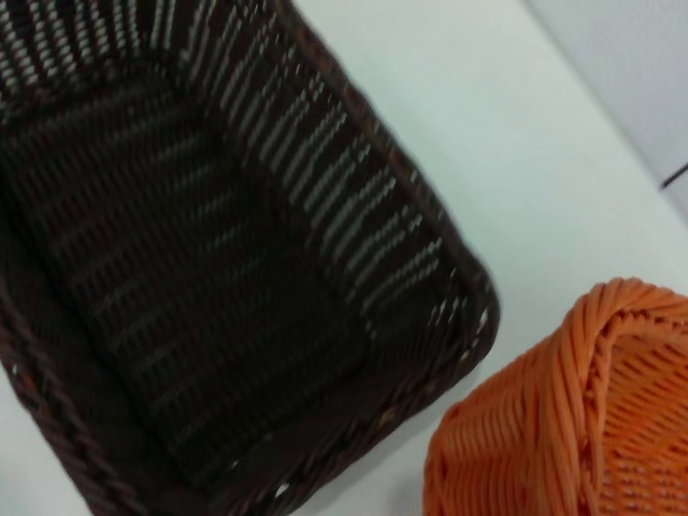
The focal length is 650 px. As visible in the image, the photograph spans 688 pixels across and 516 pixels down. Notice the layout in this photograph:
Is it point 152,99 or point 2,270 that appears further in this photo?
point 152,99

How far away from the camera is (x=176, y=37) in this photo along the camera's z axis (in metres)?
0.405

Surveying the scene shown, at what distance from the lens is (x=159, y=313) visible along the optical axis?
0.356 meters

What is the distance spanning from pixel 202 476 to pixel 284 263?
126 millimetres

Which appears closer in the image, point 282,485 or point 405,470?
point 282,485

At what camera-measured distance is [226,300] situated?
0.368 m

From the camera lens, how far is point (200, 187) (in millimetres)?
393

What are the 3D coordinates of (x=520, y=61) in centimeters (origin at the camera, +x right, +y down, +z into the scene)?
(13.3, -15.6, 51.6)

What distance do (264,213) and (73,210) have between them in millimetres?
107

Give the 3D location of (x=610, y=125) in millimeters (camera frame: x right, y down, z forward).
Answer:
(202, -105, 512)

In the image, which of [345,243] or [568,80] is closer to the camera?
[345,243]

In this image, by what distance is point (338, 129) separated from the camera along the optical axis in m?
0.351

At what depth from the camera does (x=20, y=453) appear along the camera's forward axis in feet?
1.034

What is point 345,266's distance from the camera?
1.264 feet

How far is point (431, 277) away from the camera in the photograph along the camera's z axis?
1.103ft

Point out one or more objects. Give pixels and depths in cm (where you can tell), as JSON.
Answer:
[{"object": "brown basket", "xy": [216, 270], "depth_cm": 37.4}, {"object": "orange basket", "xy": [559, 420]}]

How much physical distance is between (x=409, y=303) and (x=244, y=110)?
0.156 meters

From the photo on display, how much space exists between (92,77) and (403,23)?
23.3 centimetres
